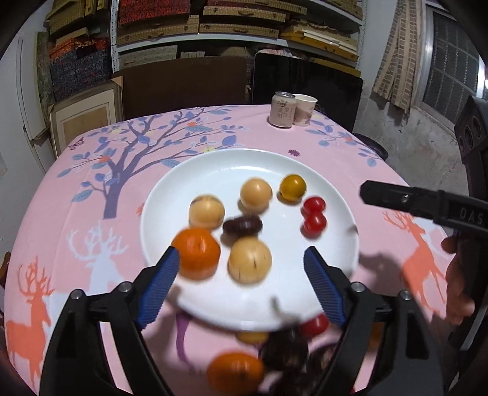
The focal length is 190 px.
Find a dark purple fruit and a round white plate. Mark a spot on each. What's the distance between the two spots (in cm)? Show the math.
Dark purple fruit: at (242, 226), depth: about 18.7 cm
Round white plate: at (335, 195), depth: about 24.3 cm
Gap in the image plane: about 13.7 cm
Depth gap = 24.3 - 18.7 = 5.6 cm
Distance = sqrt(gap in the image plane^2 + depth gap^2) = sqrt(13.7^2 + 5.6^2) = 14.8 cm
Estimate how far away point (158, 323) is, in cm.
14.2
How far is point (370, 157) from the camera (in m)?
0.394
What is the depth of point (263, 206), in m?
0.227
